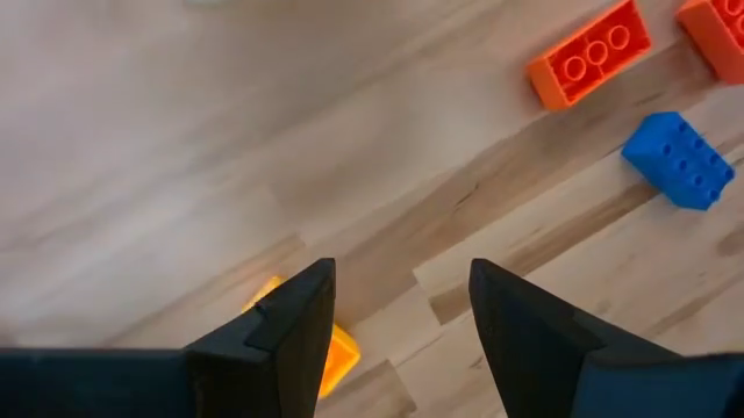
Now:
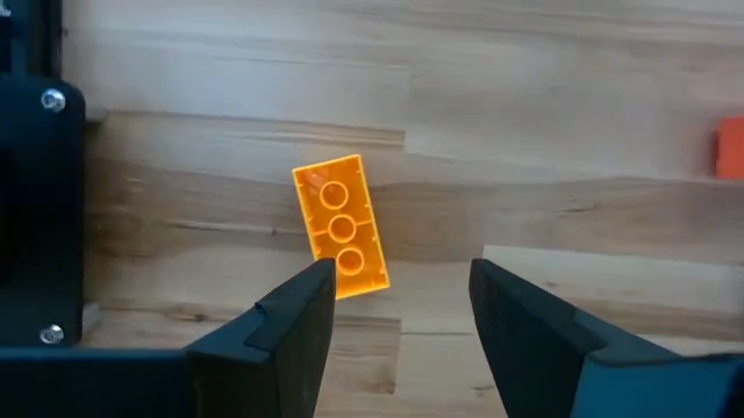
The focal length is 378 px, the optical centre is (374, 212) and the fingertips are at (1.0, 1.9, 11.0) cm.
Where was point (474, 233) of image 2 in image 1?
[399, 267]
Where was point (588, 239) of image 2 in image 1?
[486, 213]
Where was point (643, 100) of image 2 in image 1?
[459, 87]
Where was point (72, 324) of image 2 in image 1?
out of view
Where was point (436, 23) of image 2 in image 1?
[262, 137]
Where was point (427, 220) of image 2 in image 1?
[359, 281]
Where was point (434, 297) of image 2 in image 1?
[401, 329]
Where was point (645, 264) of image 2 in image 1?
[537, 202]
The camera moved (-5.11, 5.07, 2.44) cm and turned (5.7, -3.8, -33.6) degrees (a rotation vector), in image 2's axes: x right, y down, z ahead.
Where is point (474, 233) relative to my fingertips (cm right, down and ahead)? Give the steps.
Same point in image 1: (399, 267)
Lens distortion: small
Corrected for the turn = (399, 267) rotated by (-5.7, 3.8, 33.6) degrees = (377, 316)
Parallax in x = 377 - 474 = -97 px
Pixels from centre = 377 - 374 = 3 px
Depth = (focal length * move right - pixels from centre * move ahead) / parallax = (378 * (-5.11) - 3 * 2.44) / (-97) = (-1931.58 - 7.32) / (-97) = -1938.9 / (-97) = 20.0 cm
Right of the camera = (x - centre x) * depth / focal length = (474 - 374) * 20.0 / 378 = 5.3 cm
Down from the camera = (y - centre y) * depth / focal length = (233 - 212) * 20.0 / 378 = 1.1 cm
From the fingertips = (right, down, depth) - fingertips = (5.3, 1.1, 20.0) - (1.0, 1.9, 11.0) = (4.3, -0.8, 9.0) cm
Between the fingers? no
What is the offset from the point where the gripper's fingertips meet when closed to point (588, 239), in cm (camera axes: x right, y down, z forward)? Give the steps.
Same point in image 1: (486, 213)
Lens distortion: small
Corrected for the turn = (486, 213) rotated by (-5.7, 3.8, 33.6) degrees = (483, 321)
Parallax in x = 483 - 588 = -105 px
Pixels from centre = 483 - 374 = 109 px
Depth = (focal length * move right - pixels from centre * move ahead) / parallax = (378 * (-5.11) - 109 * 2.44) / (-105) = (-1931.58 - 265.96) / (-105) = -2197.54 / (-105) = 20.9 cm
Right of the camera = (x - centre x) * depth / focal length = (588 - 374) * 20.9 / 378 = 11.8 cm
Down from the camera = (y - centre y) * depth / focal length = (239 - 212) * 20.9 / 378 = 1.5 cm
From the fingertips = (right, down, depth) - fingertips = (11.8, 1.5, 20.9) - (1.0, 1.9, 11.0) = (10.8, -0.4, 9.9) cm
Between the fingers? no
